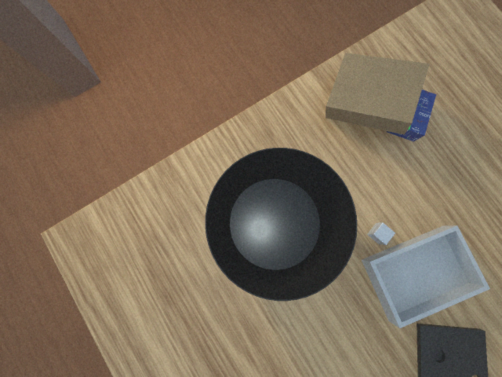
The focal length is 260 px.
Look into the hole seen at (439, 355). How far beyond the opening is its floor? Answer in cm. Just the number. 0.7
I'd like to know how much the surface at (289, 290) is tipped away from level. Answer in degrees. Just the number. 77
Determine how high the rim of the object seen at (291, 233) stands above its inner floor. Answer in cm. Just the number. 10.5
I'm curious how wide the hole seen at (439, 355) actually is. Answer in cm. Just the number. 2.2
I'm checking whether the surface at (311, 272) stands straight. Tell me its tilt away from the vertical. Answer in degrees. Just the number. 16
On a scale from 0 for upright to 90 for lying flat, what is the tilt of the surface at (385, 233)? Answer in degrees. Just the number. 90
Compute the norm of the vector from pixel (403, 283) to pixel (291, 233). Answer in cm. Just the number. 22.4
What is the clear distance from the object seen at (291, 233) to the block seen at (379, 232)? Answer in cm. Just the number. 7.8
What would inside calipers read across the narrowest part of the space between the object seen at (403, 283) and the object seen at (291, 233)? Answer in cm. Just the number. 7.5
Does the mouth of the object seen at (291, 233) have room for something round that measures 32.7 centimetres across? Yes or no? No.
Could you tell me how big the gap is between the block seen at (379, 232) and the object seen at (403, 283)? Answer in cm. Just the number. 1.3
